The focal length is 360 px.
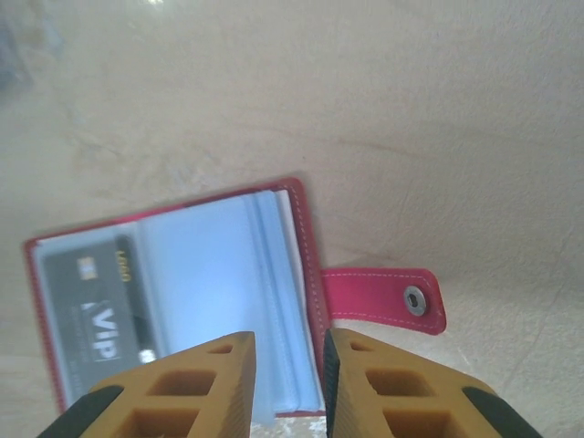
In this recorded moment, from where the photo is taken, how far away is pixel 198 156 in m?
0.170

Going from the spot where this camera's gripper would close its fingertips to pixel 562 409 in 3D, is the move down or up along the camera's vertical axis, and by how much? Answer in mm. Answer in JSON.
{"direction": "down", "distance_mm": 38}

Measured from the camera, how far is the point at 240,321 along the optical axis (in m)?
0.160

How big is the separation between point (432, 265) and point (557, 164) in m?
0.057

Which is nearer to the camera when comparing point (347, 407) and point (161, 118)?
point (347, 407)

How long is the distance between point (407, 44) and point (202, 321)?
14.8 cm

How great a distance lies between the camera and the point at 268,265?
0.155m

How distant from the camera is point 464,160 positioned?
0.138 metres

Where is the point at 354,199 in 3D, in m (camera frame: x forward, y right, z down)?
(0.151, 0.027, -0.007)

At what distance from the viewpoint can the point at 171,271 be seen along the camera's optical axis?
168 millimetres

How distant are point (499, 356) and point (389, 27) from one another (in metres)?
0.137

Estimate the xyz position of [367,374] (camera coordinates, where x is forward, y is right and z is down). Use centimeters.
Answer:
(7.0, 1.5, 3.1)

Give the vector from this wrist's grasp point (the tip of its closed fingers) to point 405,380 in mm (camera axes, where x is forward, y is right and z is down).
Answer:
(-22, 23, -1)

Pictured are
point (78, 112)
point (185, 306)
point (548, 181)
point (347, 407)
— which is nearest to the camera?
point (347, 407)

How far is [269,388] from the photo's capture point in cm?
16.0

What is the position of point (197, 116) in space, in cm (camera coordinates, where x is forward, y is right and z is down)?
(16.9, -4.4, -4.7)

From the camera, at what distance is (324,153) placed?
0.504ft

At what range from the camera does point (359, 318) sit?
14.8 centimetres

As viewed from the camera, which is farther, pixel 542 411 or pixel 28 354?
pixel 28 354

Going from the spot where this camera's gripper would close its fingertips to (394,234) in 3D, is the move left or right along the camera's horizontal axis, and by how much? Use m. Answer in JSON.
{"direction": "right", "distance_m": 0.042}

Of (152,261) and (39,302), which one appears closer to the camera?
(152,261)

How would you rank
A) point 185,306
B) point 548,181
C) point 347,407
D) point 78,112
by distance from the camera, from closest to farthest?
1. point 347,407
2. point 548,181
3. point 185,306
4. point 78,112

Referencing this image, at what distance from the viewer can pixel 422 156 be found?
143 mm

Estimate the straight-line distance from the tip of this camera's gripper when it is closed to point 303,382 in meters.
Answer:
0.072

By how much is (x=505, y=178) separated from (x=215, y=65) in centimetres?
13.2

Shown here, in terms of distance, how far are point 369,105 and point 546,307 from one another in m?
0.103

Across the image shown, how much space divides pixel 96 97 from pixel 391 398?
0.639 ft
